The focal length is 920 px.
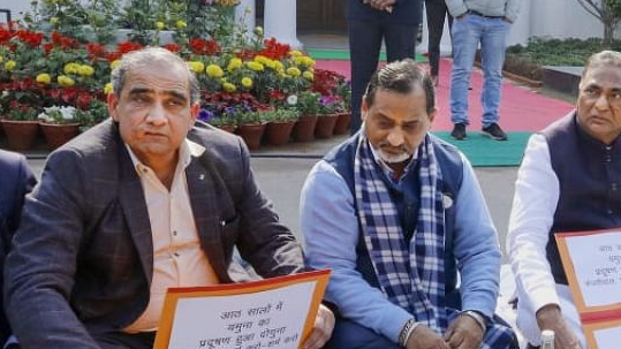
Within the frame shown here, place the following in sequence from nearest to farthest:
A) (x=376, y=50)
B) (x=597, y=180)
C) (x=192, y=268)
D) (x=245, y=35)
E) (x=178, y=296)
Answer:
(x=178, y=296) → (x=192, y=268) → (x=597, y=180) → (x=376, y=50) → (x=245, y=35)

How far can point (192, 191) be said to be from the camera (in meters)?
3.03

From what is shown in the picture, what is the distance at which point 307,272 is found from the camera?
2.75 meters

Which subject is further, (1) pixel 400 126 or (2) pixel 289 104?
(2) pixel 289 104

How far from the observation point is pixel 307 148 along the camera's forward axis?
7521 millimetres

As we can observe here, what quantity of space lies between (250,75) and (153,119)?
4.69 meters

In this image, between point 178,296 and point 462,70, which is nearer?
point 178,296

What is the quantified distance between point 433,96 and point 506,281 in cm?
176

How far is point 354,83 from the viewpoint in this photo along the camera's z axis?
7.14m

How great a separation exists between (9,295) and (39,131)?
4414mm

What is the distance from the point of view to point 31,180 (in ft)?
9.97

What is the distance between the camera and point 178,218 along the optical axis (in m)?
3.03

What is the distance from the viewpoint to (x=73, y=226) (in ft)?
9.28

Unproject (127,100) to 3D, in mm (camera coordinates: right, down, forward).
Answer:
(-542, -221, 2882)

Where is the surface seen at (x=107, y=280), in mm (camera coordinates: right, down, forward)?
(-623, 333, 2989)

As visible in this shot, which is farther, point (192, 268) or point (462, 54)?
point (462, 54)

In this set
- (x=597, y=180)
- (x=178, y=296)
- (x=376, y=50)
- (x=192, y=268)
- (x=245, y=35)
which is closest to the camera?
(x=178, y=296)

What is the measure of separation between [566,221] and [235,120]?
382cm

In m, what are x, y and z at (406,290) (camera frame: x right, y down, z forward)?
(0.35, 0.43, 3.34)

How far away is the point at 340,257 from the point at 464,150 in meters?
4.49

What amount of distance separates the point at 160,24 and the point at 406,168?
507 cm

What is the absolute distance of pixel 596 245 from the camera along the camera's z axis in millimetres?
3349

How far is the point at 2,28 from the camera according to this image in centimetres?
790
